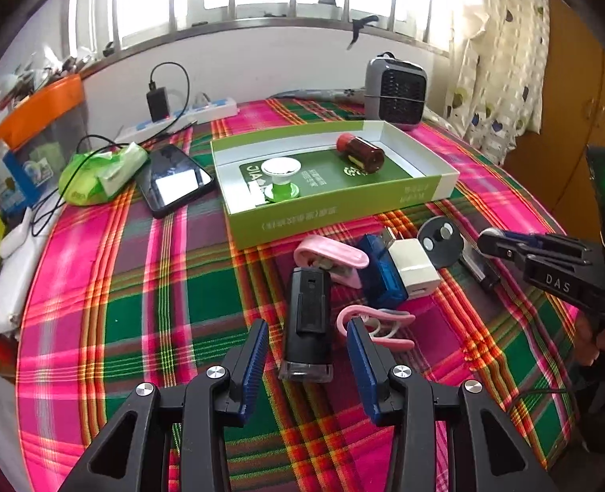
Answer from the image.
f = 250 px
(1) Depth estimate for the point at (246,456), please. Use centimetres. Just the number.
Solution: 8.9
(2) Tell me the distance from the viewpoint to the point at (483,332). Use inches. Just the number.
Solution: 5.3
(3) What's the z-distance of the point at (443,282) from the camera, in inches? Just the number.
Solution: 6.6
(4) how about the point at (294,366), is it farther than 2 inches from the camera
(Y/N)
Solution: Y
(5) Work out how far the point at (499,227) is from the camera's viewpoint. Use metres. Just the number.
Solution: 0.217
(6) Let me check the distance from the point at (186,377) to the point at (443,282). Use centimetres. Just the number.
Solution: 19.1
